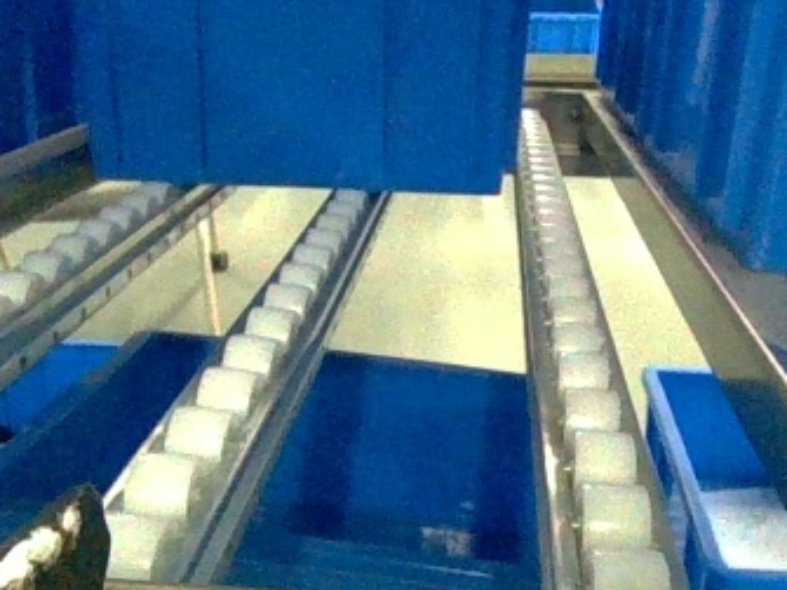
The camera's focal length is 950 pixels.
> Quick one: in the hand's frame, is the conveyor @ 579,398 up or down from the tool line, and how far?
15.5 centimeters down
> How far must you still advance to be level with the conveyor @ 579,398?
Roughly 23.1 centimeters
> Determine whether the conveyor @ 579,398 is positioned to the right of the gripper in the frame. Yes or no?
Yes
